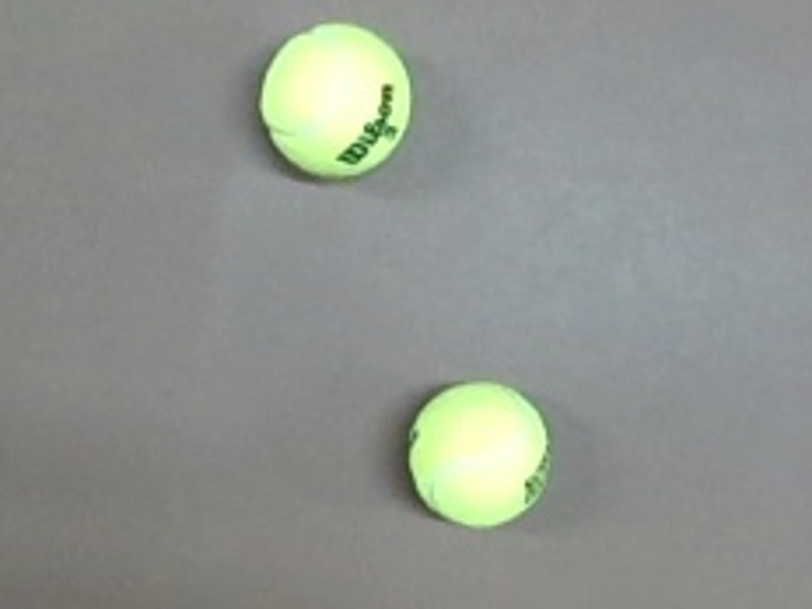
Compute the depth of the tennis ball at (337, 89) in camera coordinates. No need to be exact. It's roughly 60 centimetres from the lens.
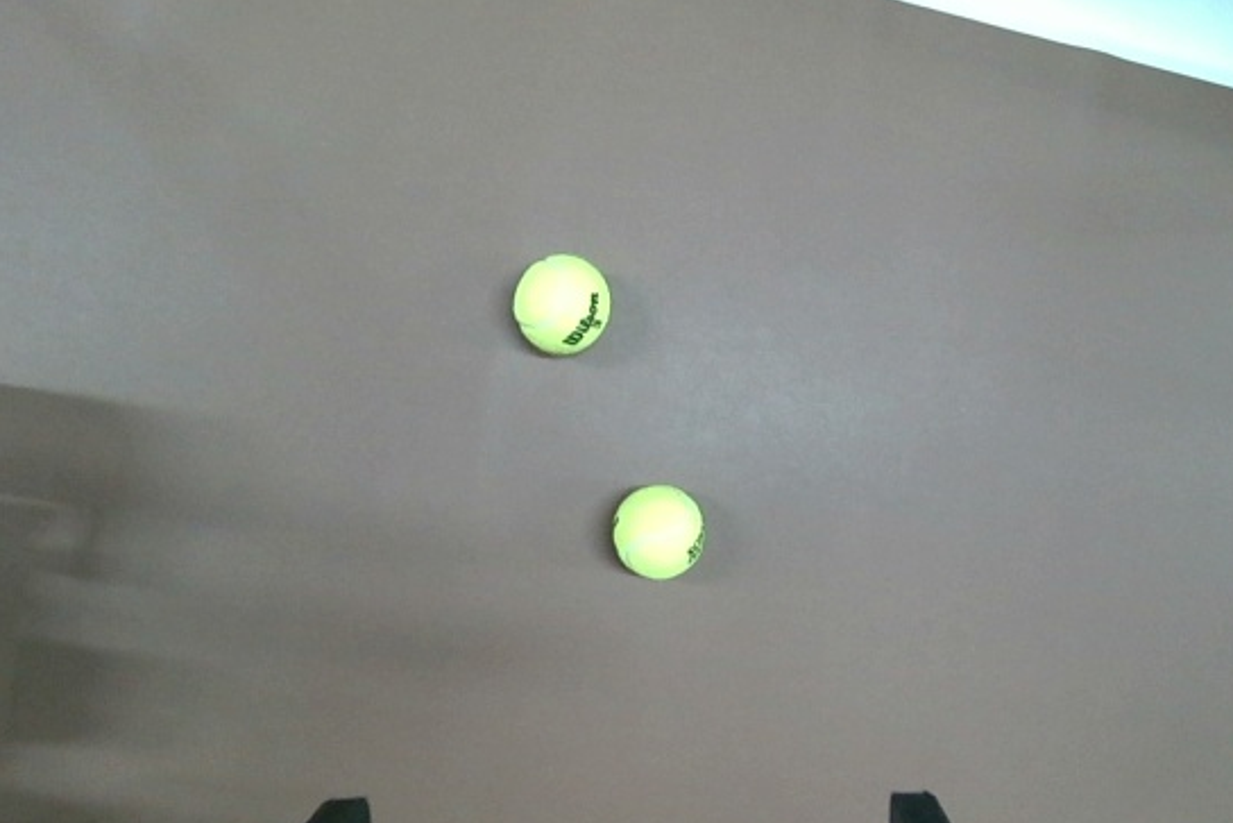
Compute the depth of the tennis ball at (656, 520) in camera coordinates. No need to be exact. It's roughly 62 centimetres from the lens.
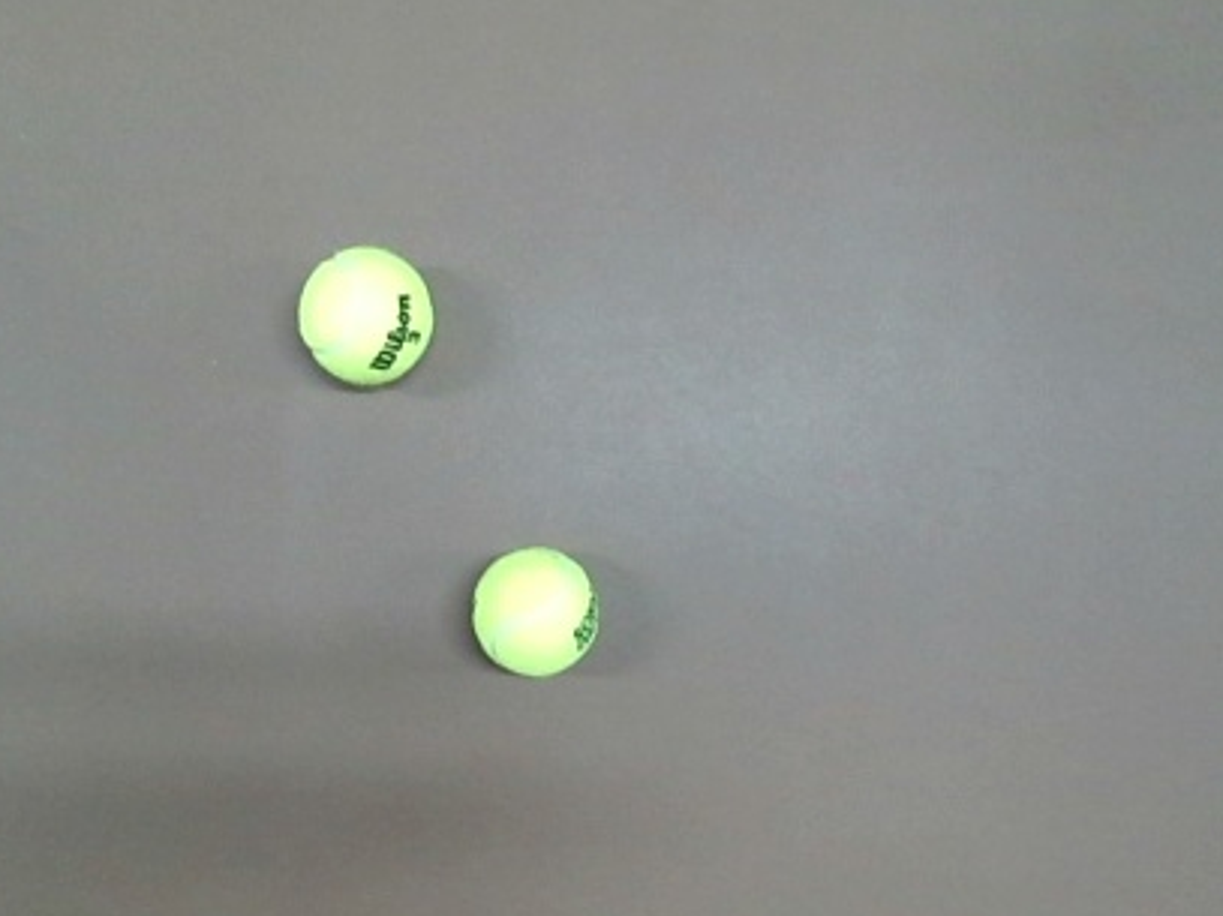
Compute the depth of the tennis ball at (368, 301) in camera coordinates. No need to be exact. It's roughly 57 centimetres from the lens.
